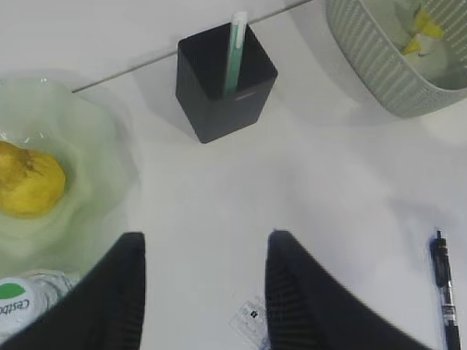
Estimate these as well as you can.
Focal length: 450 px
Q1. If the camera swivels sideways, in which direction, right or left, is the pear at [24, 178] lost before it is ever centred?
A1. right

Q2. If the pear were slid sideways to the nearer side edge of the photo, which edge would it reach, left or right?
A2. left

